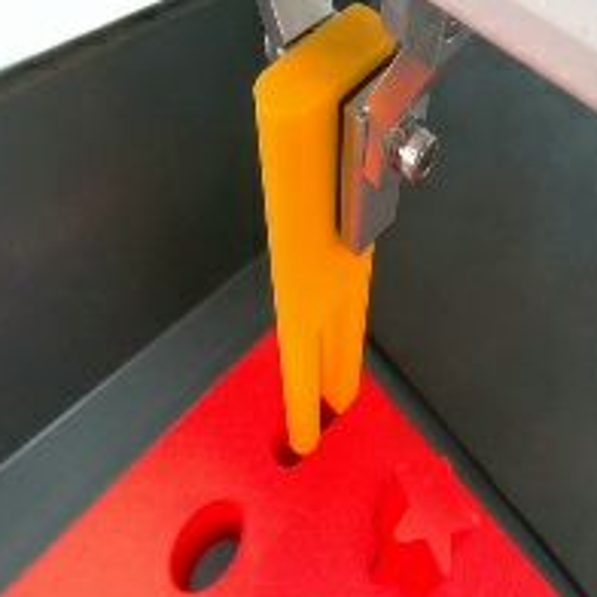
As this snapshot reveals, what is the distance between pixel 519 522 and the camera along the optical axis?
0.283m

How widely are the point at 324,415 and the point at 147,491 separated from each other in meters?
0.100

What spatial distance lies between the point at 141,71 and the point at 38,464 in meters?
0.184

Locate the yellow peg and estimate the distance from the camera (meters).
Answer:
(315, 254), 0.151 meters

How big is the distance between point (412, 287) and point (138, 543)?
0.201 metres

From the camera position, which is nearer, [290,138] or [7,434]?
[290,138]

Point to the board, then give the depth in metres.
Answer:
(516, 595), 0.221 metres

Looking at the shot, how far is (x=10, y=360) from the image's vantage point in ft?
0.892

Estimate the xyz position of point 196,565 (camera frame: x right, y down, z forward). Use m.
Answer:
(-0.054, 0.107, 0.256)

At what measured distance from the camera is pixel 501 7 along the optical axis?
0.067 meters

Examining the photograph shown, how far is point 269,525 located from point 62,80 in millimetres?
194

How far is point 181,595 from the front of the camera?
21.6 centimetres

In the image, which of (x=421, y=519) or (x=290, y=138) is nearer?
(x=290, y=138)

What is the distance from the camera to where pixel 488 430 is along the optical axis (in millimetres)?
291

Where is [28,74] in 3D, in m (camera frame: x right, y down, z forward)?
(-0.129, -0.081, 0.230)

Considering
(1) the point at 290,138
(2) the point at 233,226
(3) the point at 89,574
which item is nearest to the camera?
(1) the point at 290,138

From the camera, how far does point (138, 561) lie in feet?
0.726

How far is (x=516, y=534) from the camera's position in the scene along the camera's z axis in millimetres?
281

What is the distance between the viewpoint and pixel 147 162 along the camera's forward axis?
0.283 m
